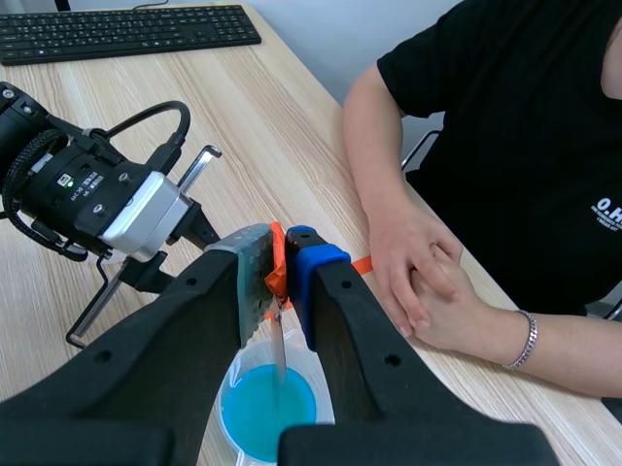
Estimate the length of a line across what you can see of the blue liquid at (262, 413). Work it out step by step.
Actual size ≈ 7.7 cm
Opposite edges: (235, 441), (300, 376)
Apparent size = √((300 − 235)² + (441 − 376)²) = 92 px
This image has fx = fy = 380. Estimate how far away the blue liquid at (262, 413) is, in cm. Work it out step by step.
Distance = focal length × actual size / apparent size = 380 × 7.7 / 92 = 31.8 cm
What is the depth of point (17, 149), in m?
0.235
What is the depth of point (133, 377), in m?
0.061
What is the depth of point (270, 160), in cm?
55.1
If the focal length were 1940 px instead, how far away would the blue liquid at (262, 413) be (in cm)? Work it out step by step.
Distance = focal length × actual size / apparent size = 1940 × 7.7 / 92 = 162.4 cm
